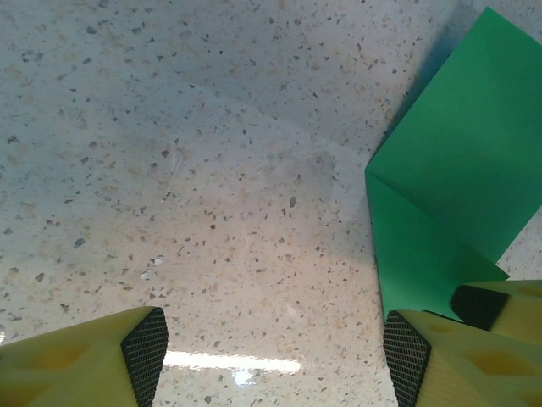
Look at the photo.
What is the depth value of point (431, 127), in centimeters?
Answer: 18 cm
What distance separates point (358, 319) from point (114, 311), in centimeters?
Answer: 13 cm
the camera and point (189, 264) more than 20 cm apart?
Answer: No
Judge whether point (114, 311) lies more than 6.5 cm away from the camera.
Answer: Yes
I wonder if point (420, 282) is further away from the camera than point (243, 204).
Answer: Yes
Give me the depth of point (194, 215). (Unit: centimeters)
Answer: 15 cm
Can you tell how far point (358, 319) is from the camera, in centimeters?
Answer: 19 cm
How distant is point (243, 204) from point (431, 127), in centimeters?
Answer: 11 cm
